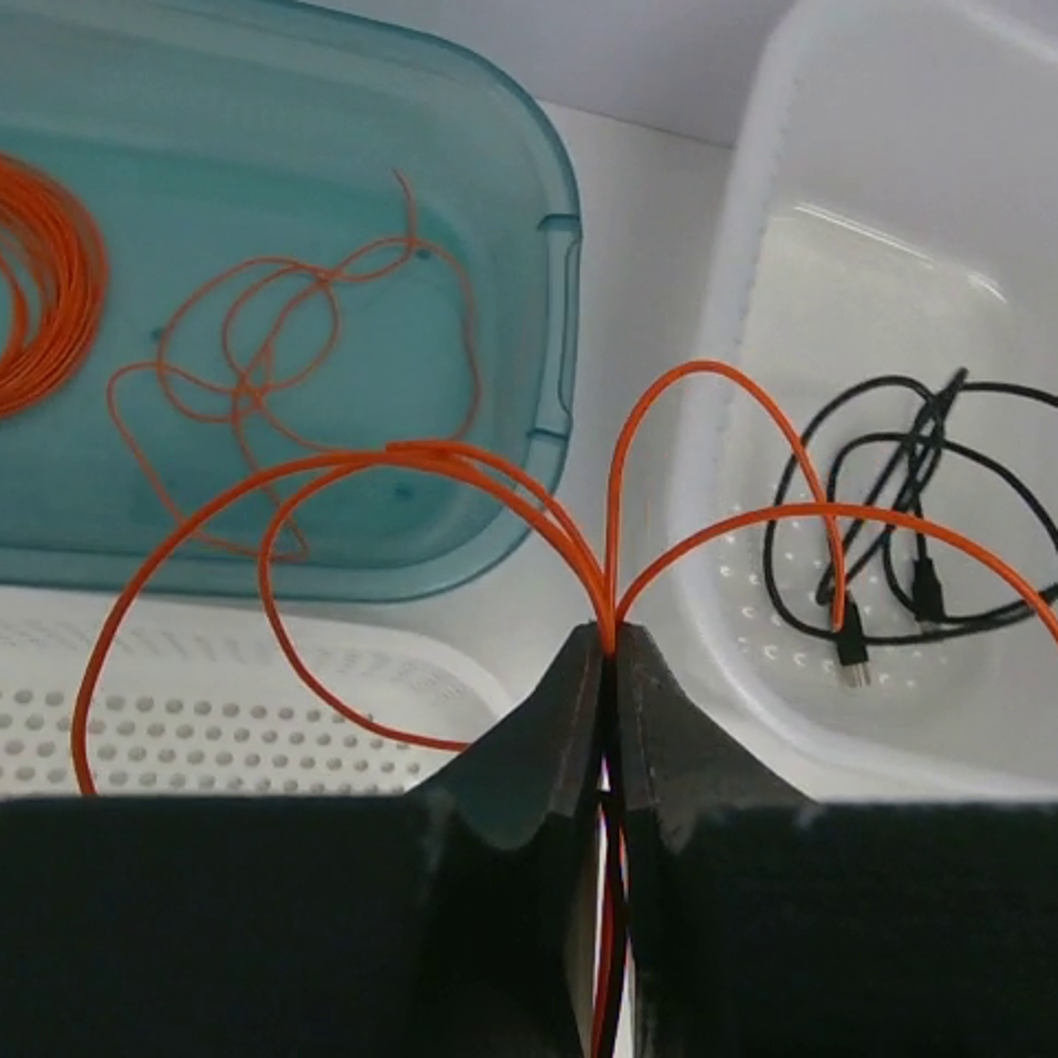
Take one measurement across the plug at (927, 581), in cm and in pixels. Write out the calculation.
Physical size: about 3.8 cm
Edges: (927, 558), (927, 624)
Apparent size = 624 - 558 = 66 px
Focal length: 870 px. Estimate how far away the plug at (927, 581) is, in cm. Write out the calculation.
Distance from the camera = focal length * physical size / apparent size = 870 * 3.8 / 66 = 50.1 cm
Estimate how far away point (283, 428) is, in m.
0.42
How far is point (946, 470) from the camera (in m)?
0.51
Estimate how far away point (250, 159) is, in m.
0.43
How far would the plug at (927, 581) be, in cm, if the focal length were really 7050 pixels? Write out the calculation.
Distance from the camera = focal length * physical size / apparent size = 7050 * 3.8 / 66 = 405.9 cm
